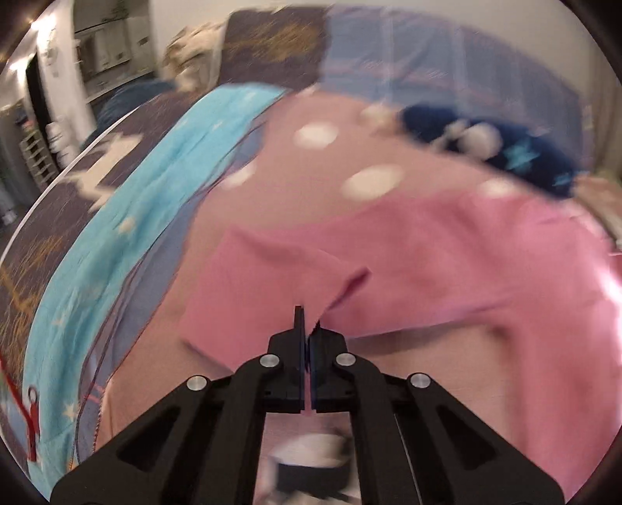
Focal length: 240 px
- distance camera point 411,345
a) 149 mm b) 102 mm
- a
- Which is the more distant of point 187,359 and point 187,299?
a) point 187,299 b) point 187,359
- a
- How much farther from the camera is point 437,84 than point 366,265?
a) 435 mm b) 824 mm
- a
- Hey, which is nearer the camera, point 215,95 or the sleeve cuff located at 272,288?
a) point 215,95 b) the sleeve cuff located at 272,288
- b
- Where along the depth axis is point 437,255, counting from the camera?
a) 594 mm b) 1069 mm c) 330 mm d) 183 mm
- d
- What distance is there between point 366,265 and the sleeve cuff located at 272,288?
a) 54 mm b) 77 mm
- b
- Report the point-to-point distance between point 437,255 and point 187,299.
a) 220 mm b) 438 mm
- a
